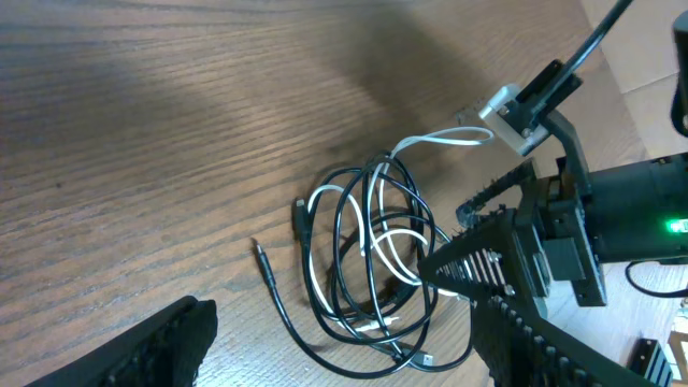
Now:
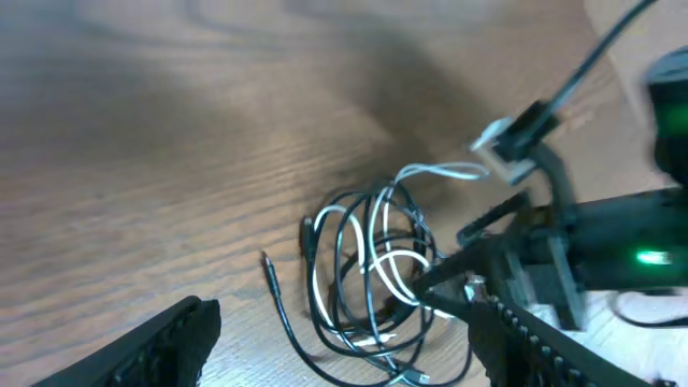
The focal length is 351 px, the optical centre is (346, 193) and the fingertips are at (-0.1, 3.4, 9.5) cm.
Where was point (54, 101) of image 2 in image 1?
out of view
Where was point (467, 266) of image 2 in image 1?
[481, 242]
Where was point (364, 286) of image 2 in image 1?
[366, 269]
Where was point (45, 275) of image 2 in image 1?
[2, 279]
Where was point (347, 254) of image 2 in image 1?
[344, 236]
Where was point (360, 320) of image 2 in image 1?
[361, 304]
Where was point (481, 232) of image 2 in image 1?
[482, 207]
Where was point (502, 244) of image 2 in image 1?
[519, 218]
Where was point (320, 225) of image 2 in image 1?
[314, 206]
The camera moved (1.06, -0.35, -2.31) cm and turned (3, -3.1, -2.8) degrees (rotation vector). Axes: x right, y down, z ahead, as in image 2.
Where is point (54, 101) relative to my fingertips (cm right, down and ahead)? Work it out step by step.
In image 1: out of view, so can't triangulate
Depth by eye ~ 23.5 cm
Right of the camera ~ -19.9 cm
Down from the camera ~ -6.3 cm
Offset = (right, down, depth) - fingertips = (-19.9, -6.3, 23.5) - (-0.1, 3.4, 9.5) = (-19.8, -9.7, 14.0) cm
Between the fingers? no
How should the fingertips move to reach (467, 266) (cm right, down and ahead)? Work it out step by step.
In image 1: (481, 242)
Lens distortion: small
Corrected for the turn = (481, 242) rotated by (-3, 3.1, 2.8) degrees = (502, 269)
Shift in x = 502 - 467 = 35 px
Pixels from centre = 502 - 346 = 156 px
Depth = (focal length * move right - pixels from centre * move ahead) / shift = (351 * 1.06 - 156 * (-2.31)) / 35 = (372.06 - (-360.36)) / 35 = 732.42 / 35 = 20.9 cm
Right of the camera = (x - centre x) * depth / focal length = (467 - 346) * 20.9 / 351 = 7.2 cm
Down from the camera = (y - centre y) * depth / focal length = (266 - 193) * 20.9 / 351 = 4.3 cm
Offset = (right, down, depth) - fingertips = (7.2, 4.3, 20.9) - (-0.1, 3.4, 9.5) = (7.3, 0.9, 11.4) cm
Between the fingers? no
